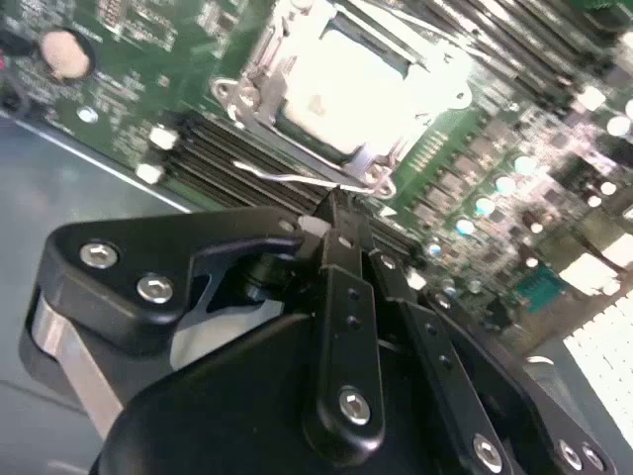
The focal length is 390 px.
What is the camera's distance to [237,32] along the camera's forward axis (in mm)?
170

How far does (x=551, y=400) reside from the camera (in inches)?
3.64

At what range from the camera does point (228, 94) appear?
0.183m

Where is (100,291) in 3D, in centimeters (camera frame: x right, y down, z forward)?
(-3.5, 0.9, 6.5)

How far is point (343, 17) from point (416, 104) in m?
0.051

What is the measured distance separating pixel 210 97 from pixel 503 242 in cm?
17.4

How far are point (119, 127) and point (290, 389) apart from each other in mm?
180

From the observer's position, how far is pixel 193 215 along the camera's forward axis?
0.095 metres

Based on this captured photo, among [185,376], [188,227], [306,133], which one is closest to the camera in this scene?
[185,376]

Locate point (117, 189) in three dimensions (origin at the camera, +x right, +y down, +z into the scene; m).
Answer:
(-0.104, -0.024, 0.206)

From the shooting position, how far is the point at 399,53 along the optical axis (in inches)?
6.73

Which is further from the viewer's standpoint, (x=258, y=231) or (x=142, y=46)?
(x=142, y=46)

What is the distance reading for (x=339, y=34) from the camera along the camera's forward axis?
16.5 cm

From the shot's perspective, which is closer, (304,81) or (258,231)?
(258,231)

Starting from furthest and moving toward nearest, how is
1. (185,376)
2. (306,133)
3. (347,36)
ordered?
(306,133), (347,36), (185,376)

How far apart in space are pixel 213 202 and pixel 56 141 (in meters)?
0.082

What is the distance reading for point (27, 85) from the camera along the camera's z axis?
0.189 metres

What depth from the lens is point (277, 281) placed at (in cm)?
11.0

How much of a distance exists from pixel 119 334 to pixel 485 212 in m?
0.193

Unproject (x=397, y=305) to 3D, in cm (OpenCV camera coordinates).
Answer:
(2.1, 1.8, 10.0)

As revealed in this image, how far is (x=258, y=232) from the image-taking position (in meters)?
0.102

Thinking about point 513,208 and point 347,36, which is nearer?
point 347,36
